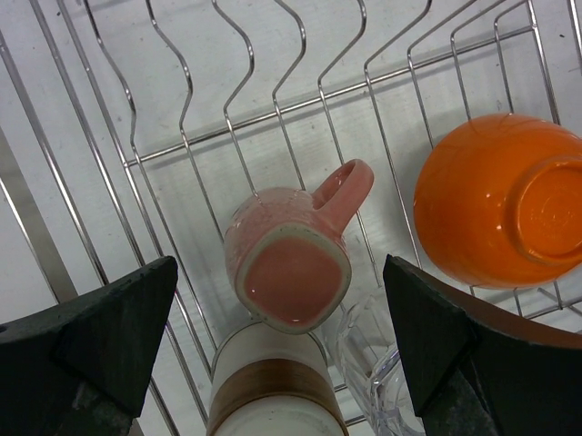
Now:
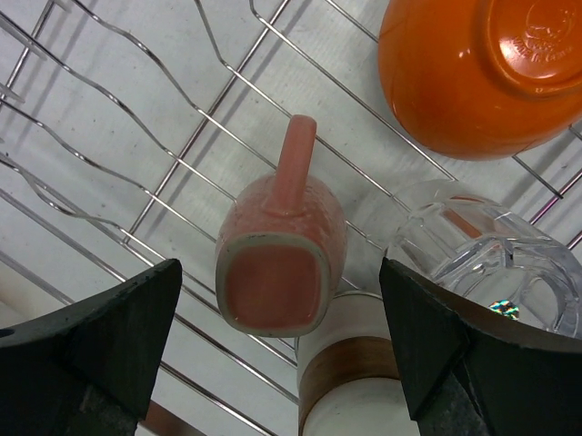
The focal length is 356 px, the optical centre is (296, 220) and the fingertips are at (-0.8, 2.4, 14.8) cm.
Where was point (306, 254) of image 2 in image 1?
[336, 270]
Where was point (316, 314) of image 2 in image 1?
[314, 320]
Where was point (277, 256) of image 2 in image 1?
[314, 258]
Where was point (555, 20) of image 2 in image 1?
[560, 212]
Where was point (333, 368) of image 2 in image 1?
[264, 379]
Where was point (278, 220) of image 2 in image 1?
[326, 230]
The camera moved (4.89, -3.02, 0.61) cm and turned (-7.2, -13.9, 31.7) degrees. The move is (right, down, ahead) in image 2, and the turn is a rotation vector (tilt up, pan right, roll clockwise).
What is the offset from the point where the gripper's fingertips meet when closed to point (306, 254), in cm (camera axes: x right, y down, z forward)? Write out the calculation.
Match in image 1: (336, 270)
Lens distortion: small
Corrected for the turn = (336, 270) rotated by (7.2, 13.9, -31.7) degrees = (433, 174)
Shift in x = 433 - 306 = 127 px
Pixels from centre = 433 - 296 = 137 px
Depth = (focal length · move right - pixels from centre · move ahead) / shift = (356 · 4.89 - 137 · 0.61) / 127 = (1740.84 - 83.57) / 127 = 1657.27 / 127 = 13.0 cm
Right of the camera = (x - centre x) · depth / focal length = (306 - 296) · 13.0 / 356 = 0.4 cm
Down from the camera = (y - centre y) · depth / focal length = (254 - 220) · 13.0 / 356 = 1.2 cm
From the fingertips = (right, down, depth) - fingertips = (0.4, 1.2, 13.0) - (-0.8, 2.4, 14.8) = (1.2, -1.2, -1.8) cm
Would closing now pinch that exact spot? no
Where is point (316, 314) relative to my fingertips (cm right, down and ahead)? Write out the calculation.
Match in image 1: (314, 320)
Lens distortion: small
Corrected for the turn = (314, 320) rotated by (7.2, 13.9, -31.7) degrees = (438, 231)
Shift in x = 438 - 316 = 122 px
Pixels from centre = 438 - 296 = 142 px
Depth = (focal length · move right - pixels from centre · move ahead) / shift = (356 · 4.89 - 142 · 0.61) / 122 = (1740.84 - 86.62) / 122 = 1654.22 / 122 = 13.6 cm
Right of the camera = (x - centre x) · depth / focal length = (316 - 296) · 13.6 / 356 = 0.8 cm
Down from the camera = (y - centre y) · depth / focal length = (314 - 220) · 13.6 / 356 = 3.6 cm
From the fingertips = (right, down, depth) - fingertips = (0.8, 3.6, 13.6) - (-0.8, 2.4, 14.8) = (1.6, 1.2, -1.2) cm
Would closing now pinch that exact spot? yes
